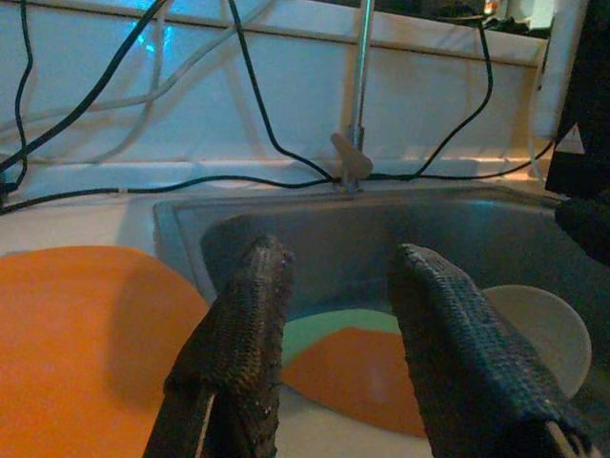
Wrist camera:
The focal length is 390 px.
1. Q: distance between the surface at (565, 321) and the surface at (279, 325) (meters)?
About 0.383 m.
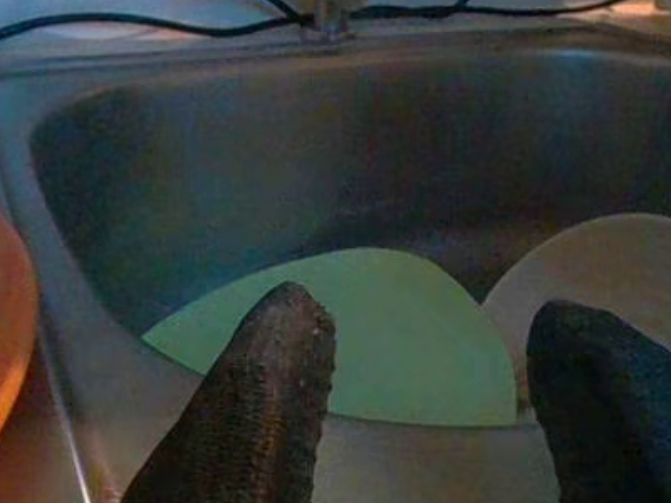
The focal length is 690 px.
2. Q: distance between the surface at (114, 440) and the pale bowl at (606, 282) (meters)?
About 0.348 m.
